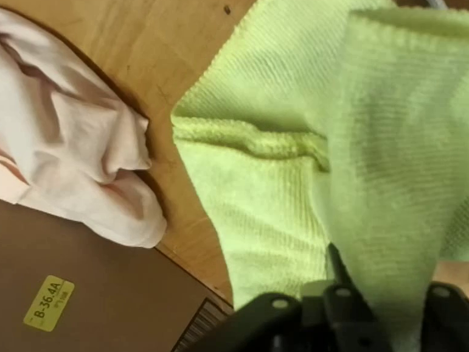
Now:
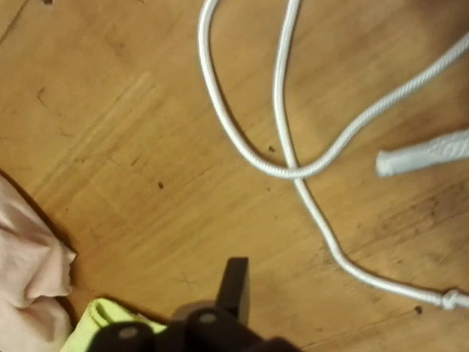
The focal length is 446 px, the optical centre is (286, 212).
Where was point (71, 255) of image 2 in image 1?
[143, 122]
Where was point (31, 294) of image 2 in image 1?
[110, 167]
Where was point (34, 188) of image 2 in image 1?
[90, 46]
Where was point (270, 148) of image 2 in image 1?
out of view
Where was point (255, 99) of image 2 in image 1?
out of view
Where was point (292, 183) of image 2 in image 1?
out of view
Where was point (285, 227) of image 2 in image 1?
hidden
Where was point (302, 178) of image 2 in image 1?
out of view
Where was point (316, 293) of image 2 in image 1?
hidden
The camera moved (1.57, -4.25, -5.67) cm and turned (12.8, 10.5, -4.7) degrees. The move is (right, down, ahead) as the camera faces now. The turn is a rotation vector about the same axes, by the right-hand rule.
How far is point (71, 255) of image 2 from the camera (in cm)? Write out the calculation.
Same point in image 1: (143, 122)
Lens distortion: small
Without the rotation = (143, 122) rotated by (-12.8, -10.5, 4.7) degrees = (55, 205)
Shift in y = 205 - 255 = -50 px
Pixels from centre = 205 - 212 = -7 px
Depth = (focal length * move down - pixels from centre * move ahead) / shift = (446 * (-4.25) - (-7) * (-5.67)) / (-50) = (-1895.5 - 39.69) / (-50) = -1935.19 / (-50) = 38.7 cm
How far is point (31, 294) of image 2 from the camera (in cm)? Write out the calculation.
Same point in image 1: (110, 167)
Lens distortion: small
Without the rotation = (110, 167) rotated by (-12.8, -10.5, 4.7) degrees = (8, 248)
Shift in y = 248 - 294 = -46 px
Pixels from centre = 248 - 212 = 36 px
Depth = (focal length * move down - pixels from centre * move ahead) / shift = (446 * (-4.25) - 36 * (-5.67)) / (-46) = (-1895.5 - (-204.12)) / (-46) = -1691.38 / (-46) = 36.8 cm
